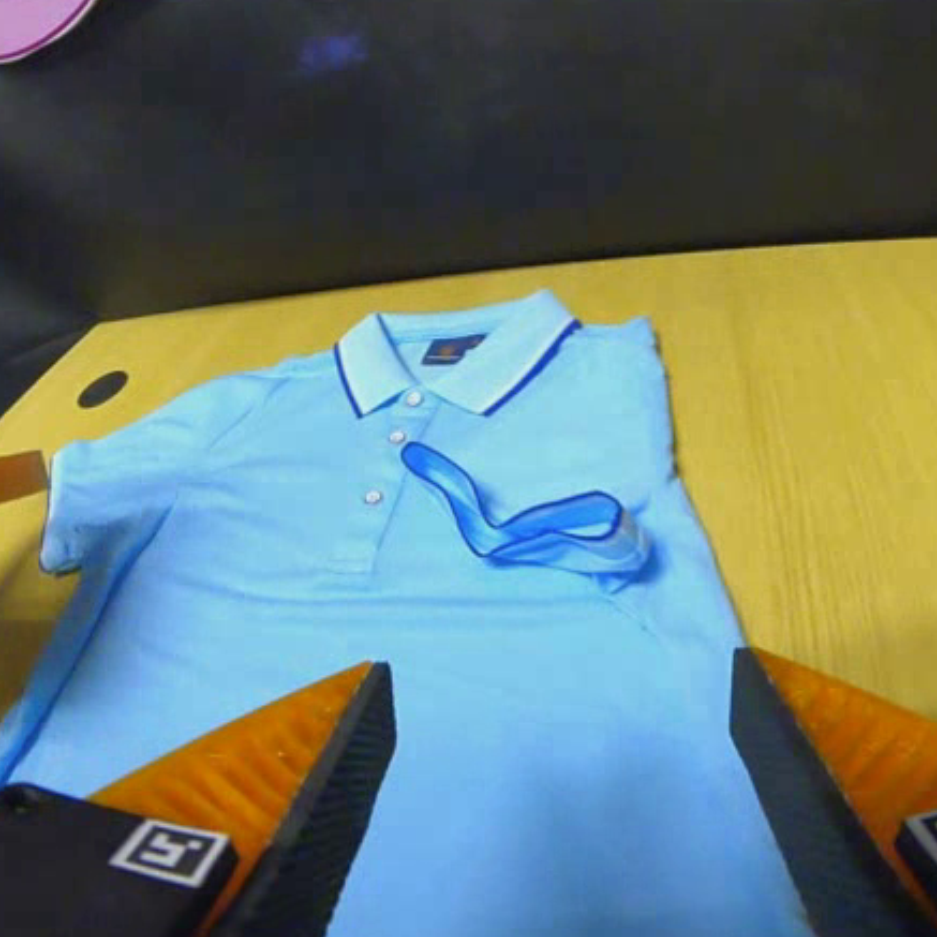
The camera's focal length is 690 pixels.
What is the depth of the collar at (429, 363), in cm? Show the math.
Physical size: about 14.9 cm
Opposite edges: (342, 376), (556, 345)
Size in the image = sqrt((556 - 342)^2 + (376 - 345)^2) = 216 px
Depth = focal length * physical size / size in the image = 690 * 14.9 / 216 = 47.6 cm
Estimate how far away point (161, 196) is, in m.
0.502
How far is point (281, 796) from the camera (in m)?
0.085
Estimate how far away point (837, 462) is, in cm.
31.6
